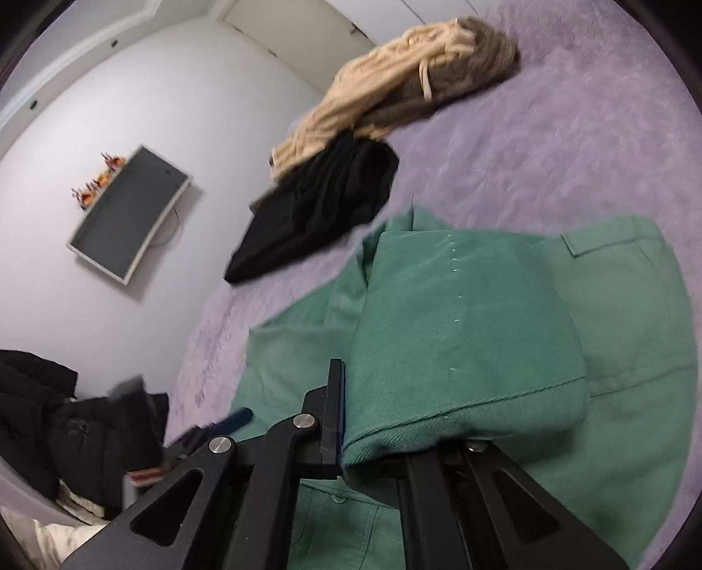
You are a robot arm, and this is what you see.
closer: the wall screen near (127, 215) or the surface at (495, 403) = The surface at (495, 403).
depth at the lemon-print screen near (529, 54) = Lemon-print screen not found.
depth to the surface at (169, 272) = 47 inches.
